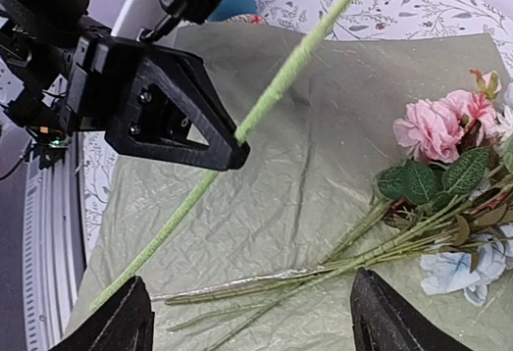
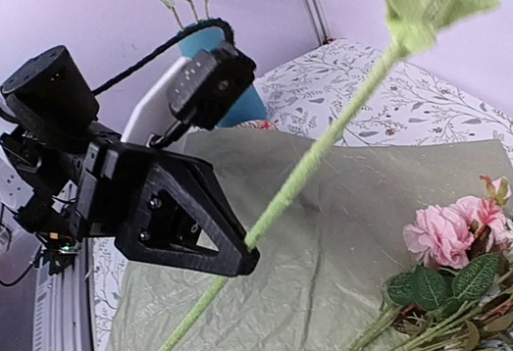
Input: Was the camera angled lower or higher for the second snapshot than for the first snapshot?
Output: higher
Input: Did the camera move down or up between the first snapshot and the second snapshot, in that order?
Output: up
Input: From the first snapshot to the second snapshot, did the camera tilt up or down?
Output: up
